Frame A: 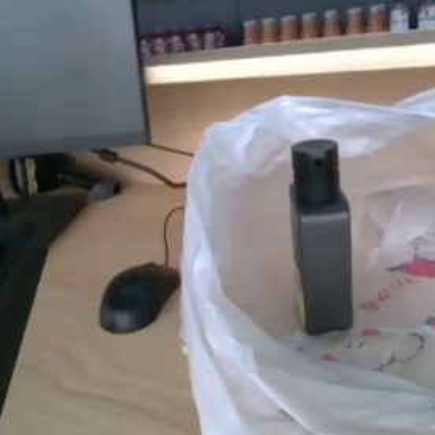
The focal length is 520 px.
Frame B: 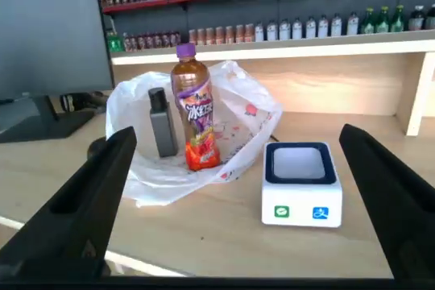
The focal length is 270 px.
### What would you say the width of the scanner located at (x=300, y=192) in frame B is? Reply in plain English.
About 95 mm across.

